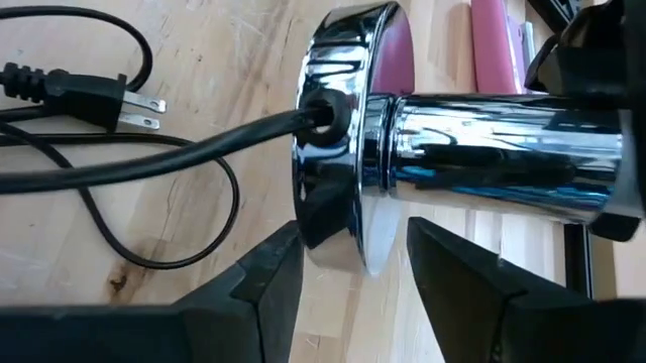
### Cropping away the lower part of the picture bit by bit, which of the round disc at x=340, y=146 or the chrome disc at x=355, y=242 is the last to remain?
the round disc

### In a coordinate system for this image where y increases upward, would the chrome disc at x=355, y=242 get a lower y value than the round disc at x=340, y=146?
yes

